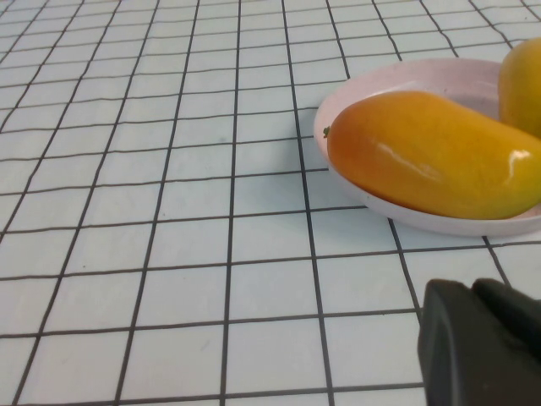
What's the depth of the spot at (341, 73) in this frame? 42.7 cm
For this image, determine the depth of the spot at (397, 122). 28.6 cm
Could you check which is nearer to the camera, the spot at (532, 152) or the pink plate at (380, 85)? the spot at (532, 152)
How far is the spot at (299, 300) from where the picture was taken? 26.1 cm
